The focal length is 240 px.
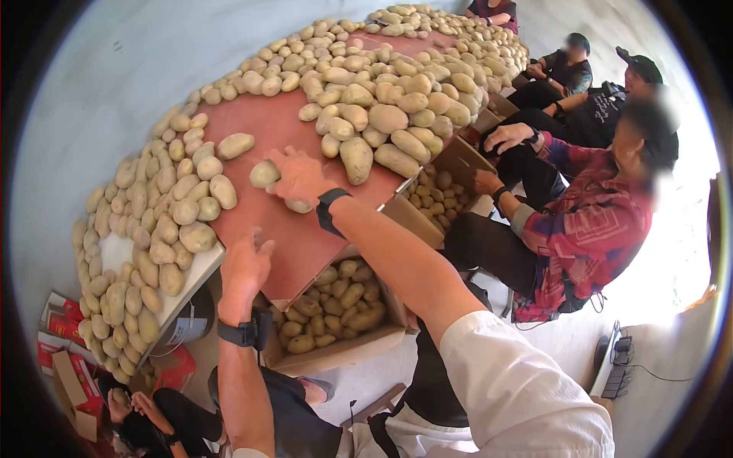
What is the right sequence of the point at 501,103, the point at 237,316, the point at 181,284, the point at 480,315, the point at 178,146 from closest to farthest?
the point at 480,315 → the point at 237,316 → the point at 181,284 → the point at 178,146 → the point at 501,103

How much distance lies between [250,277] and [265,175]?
227mm

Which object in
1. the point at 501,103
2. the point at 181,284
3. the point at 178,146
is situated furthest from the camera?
the point at 501,103

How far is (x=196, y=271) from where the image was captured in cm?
41.0

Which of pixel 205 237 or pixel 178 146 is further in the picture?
pixel 178 146

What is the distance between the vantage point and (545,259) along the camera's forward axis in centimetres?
51.5

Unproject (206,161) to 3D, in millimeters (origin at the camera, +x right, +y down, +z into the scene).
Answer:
(-360, -157, 417)

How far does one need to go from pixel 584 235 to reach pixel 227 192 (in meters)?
0.792

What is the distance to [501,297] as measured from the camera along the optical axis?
88.8 cm

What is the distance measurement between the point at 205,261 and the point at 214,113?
0.494 m

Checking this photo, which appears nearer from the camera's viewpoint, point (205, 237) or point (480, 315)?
point (480, 315)

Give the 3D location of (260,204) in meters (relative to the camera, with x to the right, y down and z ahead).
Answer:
(-0.228, -0.059, 0.464)

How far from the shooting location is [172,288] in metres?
0.361

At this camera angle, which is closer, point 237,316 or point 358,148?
point 237,316

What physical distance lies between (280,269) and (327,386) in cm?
52.2

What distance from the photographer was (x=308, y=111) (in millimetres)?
544

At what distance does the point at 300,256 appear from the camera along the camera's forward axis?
1.483 ft

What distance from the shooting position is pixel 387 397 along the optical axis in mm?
671

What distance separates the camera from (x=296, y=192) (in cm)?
39.3

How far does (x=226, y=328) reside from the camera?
26.1 cm

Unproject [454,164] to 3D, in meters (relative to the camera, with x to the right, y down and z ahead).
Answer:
(0.412, -0.314, 1.017)

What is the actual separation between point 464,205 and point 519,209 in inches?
18.91

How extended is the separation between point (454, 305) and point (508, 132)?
56.1 centimetres
